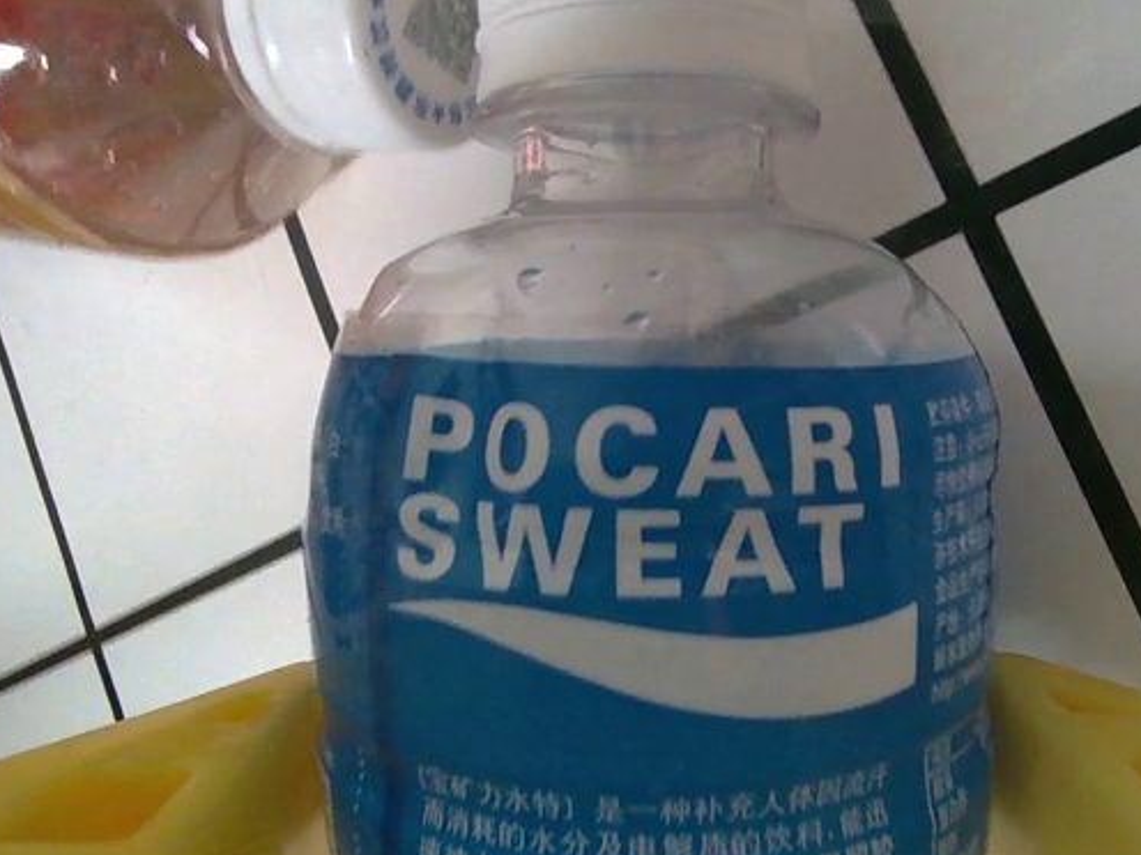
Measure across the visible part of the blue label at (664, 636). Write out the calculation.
Actual size: about 5.5 cm
Edge pixels: (316, 636), (988, 636)
Apparent size = 988 - 316 = 672 px
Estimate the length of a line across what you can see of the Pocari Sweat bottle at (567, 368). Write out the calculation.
Actual size: about 5.4 cm
Edge pixels: (334, 368), (981, 368)
Apparent size = 981 - 334 = 647 px
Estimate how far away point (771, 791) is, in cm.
6.2
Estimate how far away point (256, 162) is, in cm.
12.2
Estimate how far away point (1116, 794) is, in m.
0.067
